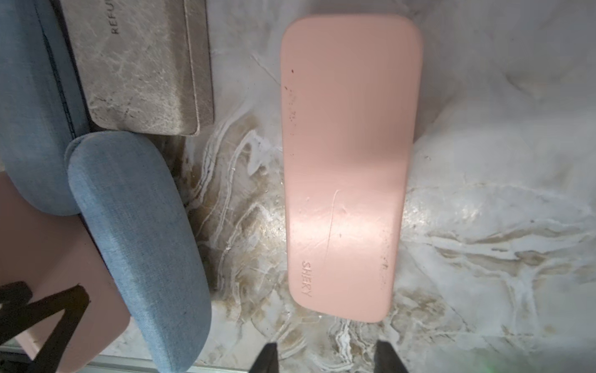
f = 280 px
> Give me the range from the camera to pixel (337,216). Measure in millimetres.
157 mm
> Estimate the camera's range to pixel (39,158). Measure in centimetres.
21.4 cm
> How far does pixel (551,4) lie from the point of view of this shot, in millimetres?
119 mm
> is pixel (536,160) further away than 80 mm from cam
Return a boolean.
true
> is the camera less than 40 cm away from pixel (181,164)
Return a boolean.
true
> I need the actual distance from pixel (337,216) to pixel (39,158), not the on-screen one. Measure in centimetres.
20.8 cm
